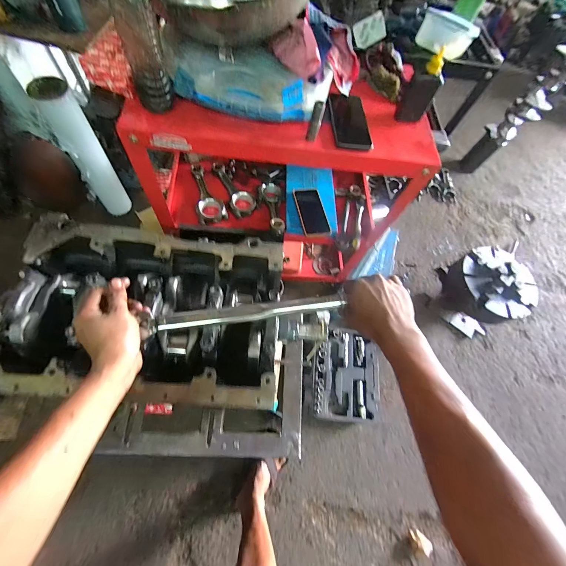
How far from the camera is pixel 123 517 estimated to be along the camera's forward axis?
0.84 meters

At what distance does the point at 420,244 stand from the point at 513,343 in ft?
2.01

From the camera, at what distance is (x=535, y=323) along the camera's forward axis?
133.3 cm

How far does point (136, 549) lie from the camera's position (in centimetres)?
82.9

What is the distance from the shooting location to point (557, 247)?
1565 millimetres

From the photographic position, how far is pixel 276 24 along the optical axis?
0.46m

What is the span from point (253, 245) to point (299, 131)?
9.84 inches

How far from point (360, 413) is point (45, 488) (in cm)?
94.2

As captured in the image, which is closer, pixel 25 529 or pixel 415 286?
pixel 25 529

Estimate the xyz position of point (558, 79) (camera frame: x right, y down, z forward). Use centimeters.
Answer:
(115.7, -85.4, 116.0)

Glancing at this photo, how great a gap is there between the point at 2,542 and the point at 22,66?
1327 mm

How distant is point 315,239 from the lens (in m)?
0.78

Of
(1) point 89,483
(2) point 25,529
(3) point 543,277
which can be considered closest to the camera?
(2) point 25,529

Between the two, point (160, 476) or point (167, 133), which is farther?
point (160, 476)

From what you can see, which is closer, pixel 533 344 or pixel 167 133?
pixel 167 133

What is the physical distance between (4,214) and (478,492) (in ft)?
5.53

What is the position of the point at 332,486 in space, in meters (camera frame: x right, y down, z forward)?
(0.172, 0.703, 0.951)

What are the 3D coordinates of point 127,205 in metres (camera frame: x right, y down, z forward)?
(-0.693, -0.347, 1.233)

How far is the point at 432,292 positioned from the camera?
1.28 m

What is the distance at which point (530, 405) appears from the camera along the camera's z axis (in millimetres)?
1173

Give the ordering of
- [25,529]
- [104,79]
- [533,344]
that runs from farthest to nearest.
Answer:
[533,344], [104,79], [25,529]

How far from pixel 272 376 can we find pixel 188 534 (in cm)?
81.1

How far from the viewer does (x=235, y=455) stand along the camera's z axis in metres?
0.66
